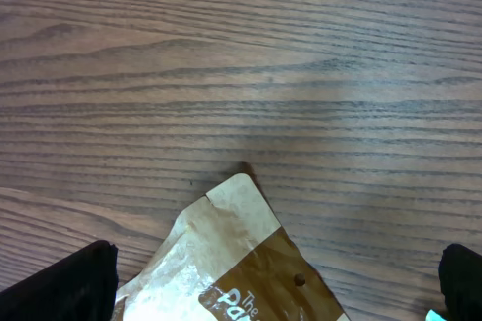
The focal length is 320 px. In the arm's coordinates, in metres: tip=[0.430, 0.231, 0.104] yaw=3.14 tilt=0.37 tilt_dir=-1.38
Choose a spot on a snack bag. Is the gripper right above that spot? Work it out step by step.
Snack bag: pixel (226, 271)
Spot straight below the gripper: (300, 185)
Gap right in the picture ~ -0.041 m
Gap up in the picture ~ -0.045 m
Picture right, in the arm's axes = (cos(yaw), sin(yaw)) = (cos(3.14), sin(3.14)) = (-1.000, 0.002)
Picture up, in the arm's axes = (-sin(yaw), cos(yaw)) = (-0.002, -1.000)
Move = gap right * picture right + gap up * picture up = -0.041 * (-1.000, 0.002) + (-0.045) * (-0.002, -1.000) = (0.041, 0.045) m
Target = tip + move = (0.430, 0.231) + (0.041, 0.045) = (0.471, 0.276) m
Length of the move = sqrt(0.041**2 + 0.045**2) = 0.061 m
Lined up (within 0.02 m)? 0.061 >= 0.02, so no
